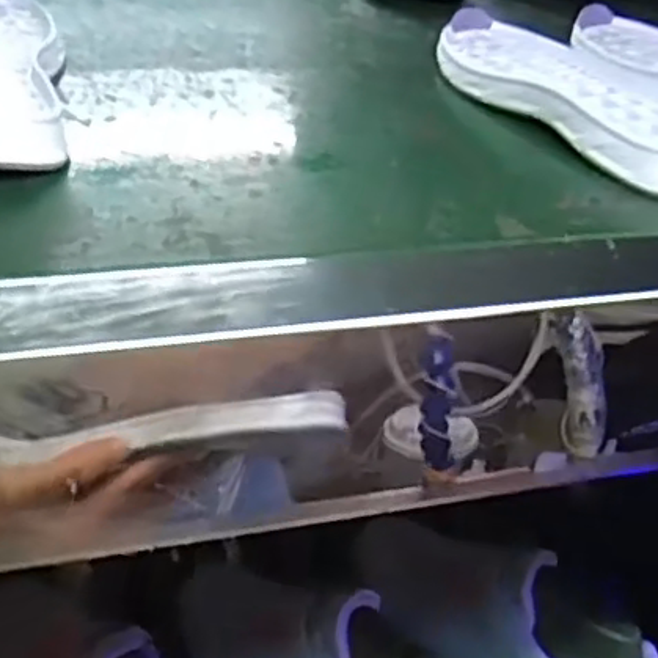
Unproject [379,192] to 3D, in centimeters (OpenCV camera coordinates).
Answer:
(2.2, -5.9, 38.2)

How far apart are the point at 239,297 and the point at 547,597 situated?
37.3 centimetres

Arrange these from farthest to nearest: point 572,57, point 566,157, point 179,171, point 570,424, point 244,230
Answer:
1. point 570,424
2. point 572,57
3. point 566,157
4. point 179,171
5. point 244,230

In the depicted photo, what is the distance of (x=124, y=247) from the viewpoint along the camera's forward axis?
1.075 feet

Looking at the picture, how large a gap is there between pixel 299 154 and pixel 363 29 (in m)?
0.23

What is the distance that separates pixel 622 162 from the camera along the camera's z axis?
0.41 metres

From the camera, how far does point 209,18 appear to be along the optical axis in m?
0.58

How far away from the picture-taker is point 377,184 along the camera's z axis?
38.8cm

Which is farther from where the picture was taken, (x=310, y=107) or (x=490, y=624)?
(x=490, y=624)

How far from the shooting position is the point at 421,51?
0.56 meters

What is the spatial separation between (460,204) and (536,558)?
0.981 feet

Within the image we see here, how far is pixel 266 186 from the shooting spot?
37.8 centimetres

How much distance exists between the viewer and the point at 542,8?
2.205 ft

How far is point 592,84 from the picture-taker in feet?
1.61

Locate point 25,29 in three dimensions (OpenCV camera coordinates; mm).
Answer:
(-175, -173, 507)

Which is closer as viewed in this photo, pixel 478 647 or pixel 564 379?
pixel 478 647

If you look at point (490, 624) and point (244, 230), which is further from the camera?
point (490, 624)

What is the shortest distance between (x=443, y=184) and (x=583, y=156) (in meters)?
0.08

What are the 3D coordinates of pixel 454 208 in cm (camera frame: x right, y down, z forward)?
(5.3, -5.1, 37.6)

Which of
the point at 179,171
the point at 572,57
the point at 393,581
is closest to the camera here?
the point at 179,171

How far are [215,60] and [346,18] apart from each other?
0.452ft

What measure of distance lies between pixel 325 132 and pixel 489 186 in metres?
0.09

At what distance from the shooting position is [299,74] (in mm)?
501
